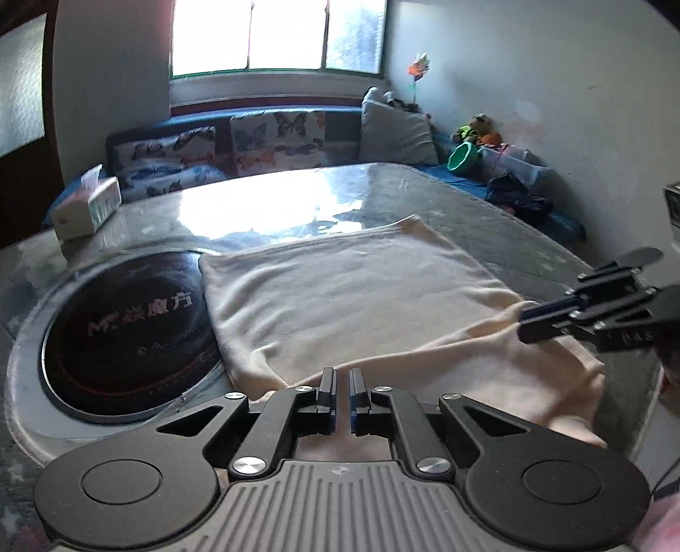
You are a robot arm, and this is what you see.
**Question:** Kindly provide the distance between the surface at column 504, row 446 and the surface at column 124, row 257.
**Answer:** 424 mm

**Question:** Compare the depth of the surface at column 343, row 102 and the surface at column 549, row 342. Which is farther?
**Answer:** the surface at column 343, row 102

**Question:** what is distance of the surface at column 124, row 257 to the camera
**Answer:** 329 mm

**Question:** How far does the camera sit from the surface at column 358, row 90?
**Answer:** 2620 mm

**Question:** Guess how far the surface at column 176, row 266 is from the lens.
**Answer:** 320 mm

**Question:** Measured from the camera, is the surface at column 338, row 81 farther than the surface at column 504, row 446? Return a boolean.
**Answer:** true

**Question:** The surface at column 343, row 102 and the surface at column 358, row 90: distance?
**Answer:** 420 mm

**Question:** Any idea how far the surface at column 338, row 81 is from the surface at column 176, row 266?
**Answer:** 2962 mm

